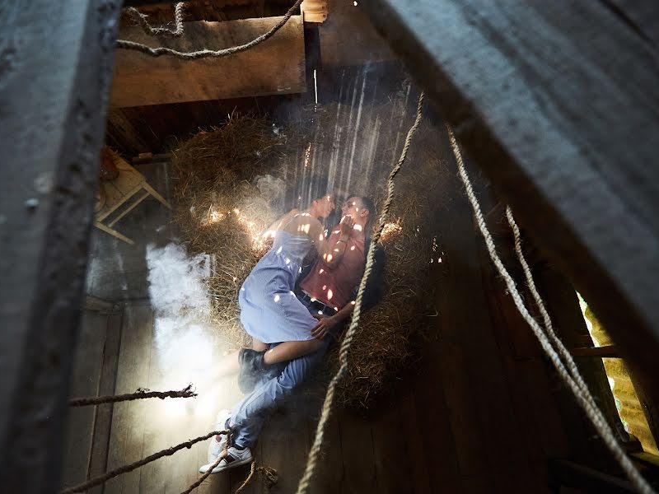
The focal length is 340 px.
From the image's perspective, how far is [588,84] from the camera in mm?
654

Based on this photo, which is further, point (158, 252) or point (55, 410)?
point (158, 252)

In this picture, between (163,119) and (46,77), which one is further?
(163,119)

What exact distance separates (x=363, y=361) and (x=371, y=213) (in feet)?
4.73

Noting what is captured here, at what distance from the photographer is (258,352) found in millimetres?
2917

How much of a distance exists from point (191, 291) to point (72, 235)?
9.70 feet

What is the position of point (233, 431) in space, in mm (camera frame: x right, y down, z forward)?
(-749, 1441, 2661)

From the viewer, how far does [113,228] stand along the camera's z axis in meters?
3.66

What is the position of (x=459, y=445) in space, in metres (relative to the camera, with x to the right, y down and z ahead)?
(1.06, 1.63, 2.83)

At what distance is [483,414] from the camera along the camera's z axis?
115 inches

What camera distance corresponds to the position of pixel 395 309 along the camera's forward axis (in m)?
2.99

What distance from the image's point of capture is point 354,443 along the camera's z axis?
9.27 ft

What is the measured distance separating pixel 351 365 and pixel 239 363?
3.18 feet

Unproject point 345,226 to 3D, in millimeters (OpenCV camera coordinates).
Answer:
(158, -208, 3391)

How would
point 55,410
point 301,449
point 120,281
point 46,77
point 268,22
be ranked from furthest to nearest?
point 120,281
point 301,449
point 268,22
point 46,77
point 55,410

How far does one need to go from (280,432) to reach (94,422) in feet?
5.24

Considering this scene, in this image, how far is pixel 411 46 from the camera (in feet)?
2.70

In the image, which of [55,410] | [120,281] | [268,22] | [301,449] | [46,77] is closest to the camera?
[55,410]

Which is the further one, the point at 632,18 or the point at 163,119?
the point at 163,119

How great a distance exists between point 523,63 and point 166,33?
1.84 m

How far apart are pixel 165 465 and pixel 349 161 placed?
10.6 ft

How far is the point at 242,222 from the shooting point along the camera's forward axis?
3.41m

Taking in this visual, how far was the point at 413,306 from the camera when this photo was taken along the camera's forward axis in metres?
3.03
